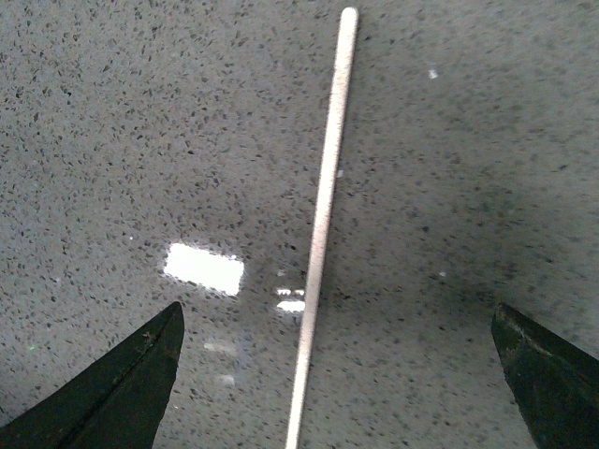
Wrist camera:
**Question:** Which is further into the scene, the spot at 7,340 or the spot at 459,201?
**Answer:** spot at 7,340

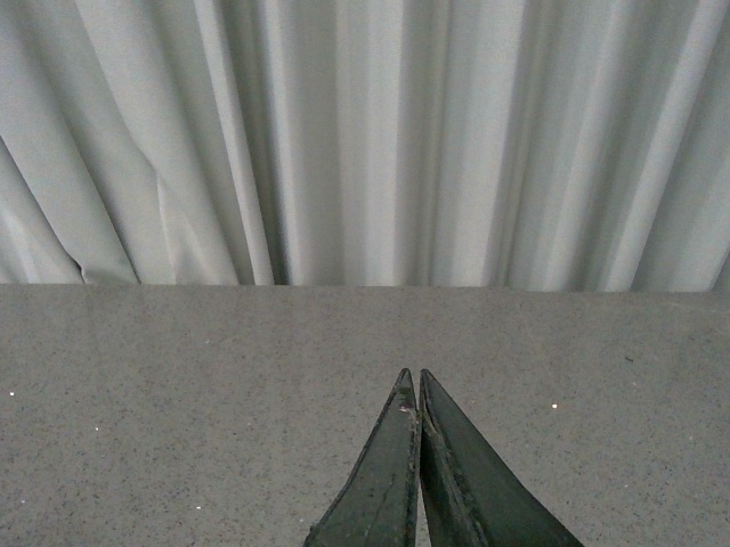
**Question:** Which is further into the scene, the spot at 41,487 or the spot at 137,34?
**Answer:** spot at 137,34

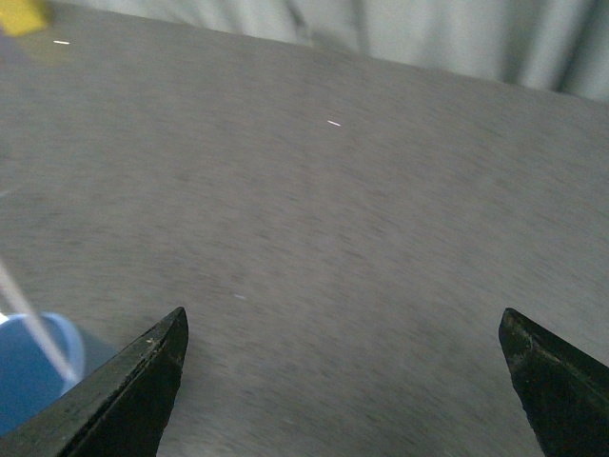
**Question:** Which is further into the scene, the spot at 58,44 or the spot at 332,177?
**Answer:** spot at 58,44

